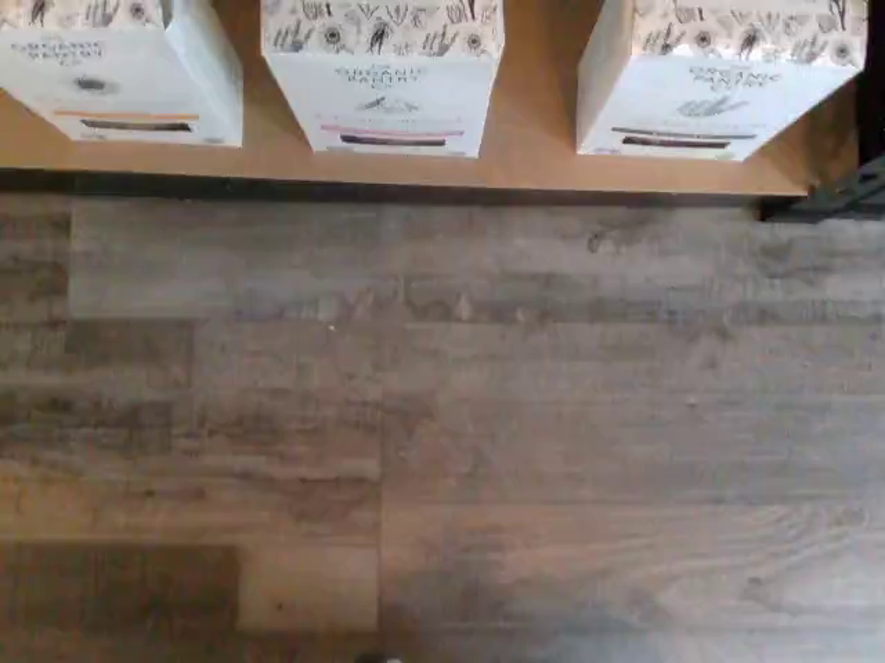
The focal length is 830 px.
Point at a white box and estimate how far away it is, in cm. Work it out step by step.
Pixel: (385, 76)
Opposite edges: (277, 78), (494, 78)
Size in pixels = 494 - 277 = 217 px
Physical size ≈ 11.8 cm
Depth = focal length * physical size / size in pixels = 830 * 11.8 / 217 = 45.1 cm
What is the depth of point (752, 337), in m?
0.67
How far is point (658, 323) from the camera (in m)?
0.67
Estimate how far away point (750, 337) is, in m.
0.67
